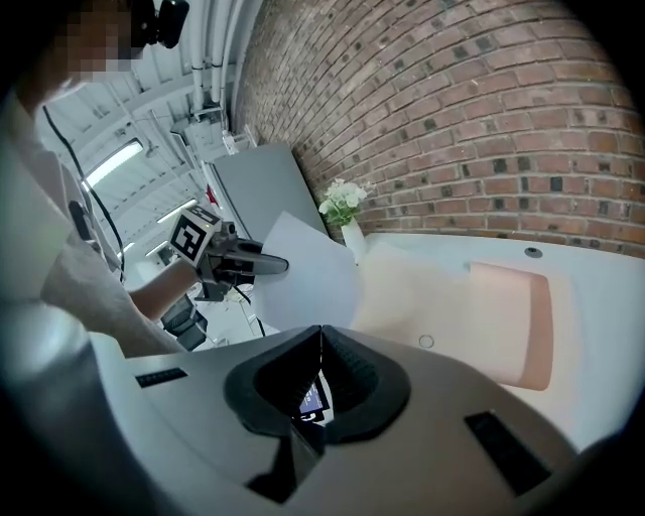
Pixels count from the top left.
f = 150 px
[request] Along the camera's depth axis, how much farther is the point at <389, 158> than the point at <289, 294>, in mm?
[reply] 263
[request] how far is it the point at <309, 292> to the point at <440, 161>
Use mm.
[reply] 583
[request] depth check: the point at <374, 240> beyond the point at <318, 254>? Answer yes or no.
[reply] Yes
